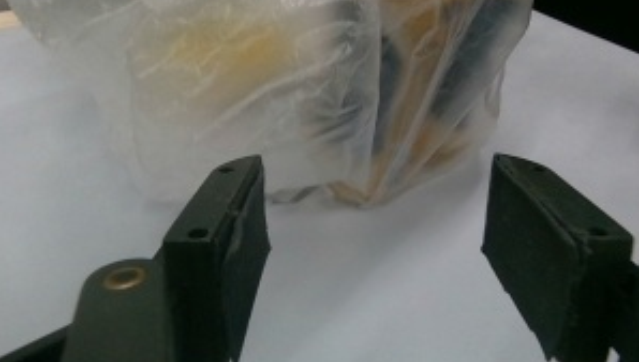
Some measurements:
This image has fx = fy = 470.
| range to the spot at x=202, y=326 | 0.070 metres |
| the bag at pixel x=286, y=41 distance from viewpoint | 0.176 metres |
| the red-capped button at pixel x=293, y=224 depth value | can't see any red-capped button |
